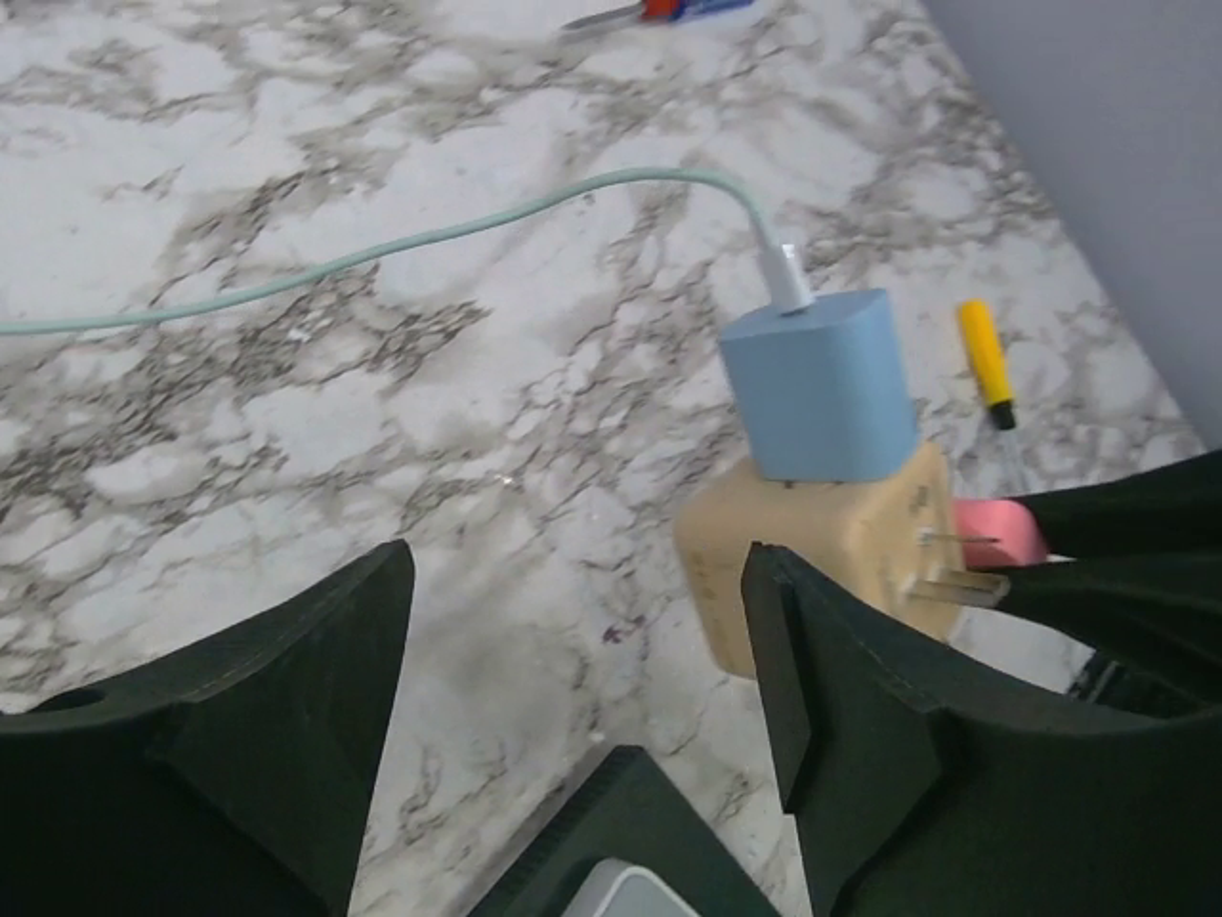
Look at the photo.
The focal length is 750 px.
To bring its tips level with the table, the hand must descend 189 millimeters.
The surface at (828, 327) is 208 millimeters above the table.
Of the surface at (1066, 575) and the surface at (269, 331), the surface at (269, 331) is lower.
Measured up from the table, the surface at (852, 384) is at 204 millimeters.
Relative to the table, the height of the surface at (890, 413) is 203 millimeters.
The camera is 324 millimeters above the table.
